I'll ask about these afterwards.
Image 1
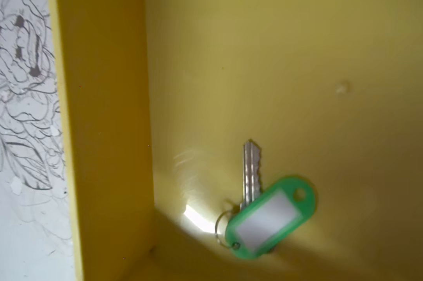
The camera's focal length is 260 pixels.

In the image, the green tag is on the right.
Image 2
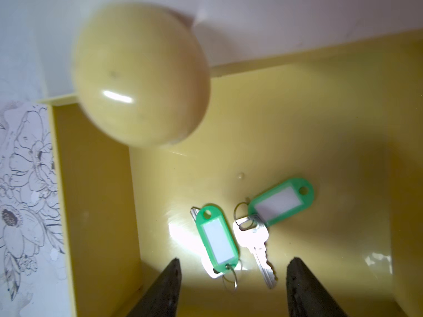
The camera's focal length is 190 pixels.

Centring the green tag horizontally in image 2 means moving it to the left.
